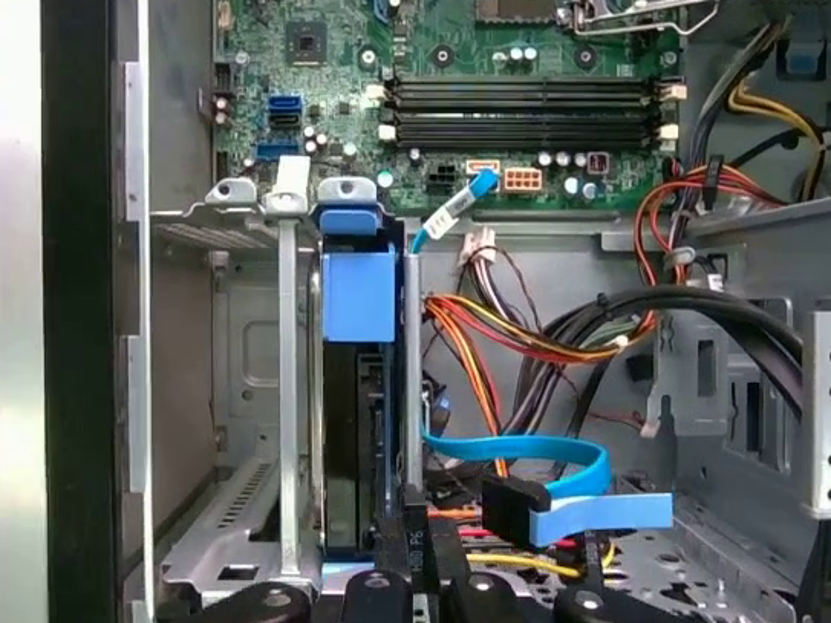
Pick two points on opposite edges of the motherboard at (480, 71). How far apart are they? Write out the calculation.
Physical size ≈ 24.0 cm
Edge pixels: (215, 71), (678, 71)
Size in the image = 678 − 215 = 463 px
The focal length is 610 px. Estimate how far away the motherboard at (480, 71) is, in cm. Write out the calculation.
Depth = focal length × physical size / size in the image = 610 × 24.0 / 463 = 31.6 cm
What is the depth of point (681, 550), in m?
0.244
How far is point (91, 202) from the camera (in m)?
0.163
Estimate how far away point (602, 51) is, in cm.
31.4
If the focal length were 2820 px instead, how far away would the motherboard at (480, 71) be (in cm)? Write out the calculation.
Depth = focal length × physical size / size in the image = 2820 × 24.0 / 463 = 146.2 cm
